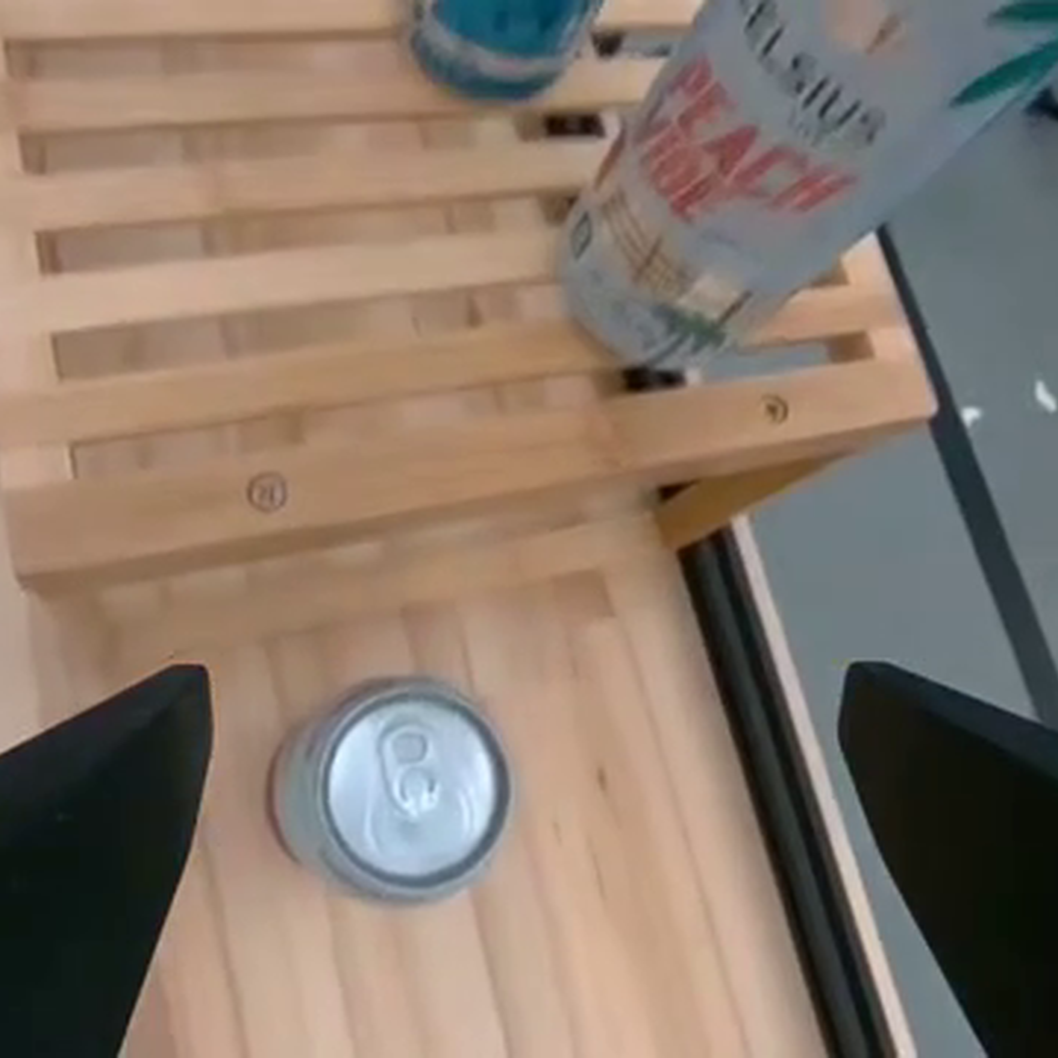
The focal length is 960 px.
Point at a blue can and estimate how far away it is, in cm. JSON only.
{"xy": [498, 45], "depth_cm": 24.8}
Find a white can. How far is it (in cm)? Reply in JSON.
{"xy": [818, 101], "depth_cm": 16.1}
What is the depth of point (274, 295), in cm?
23.7
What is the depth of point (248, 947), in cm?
35.1
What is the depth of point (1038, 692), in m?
1.489
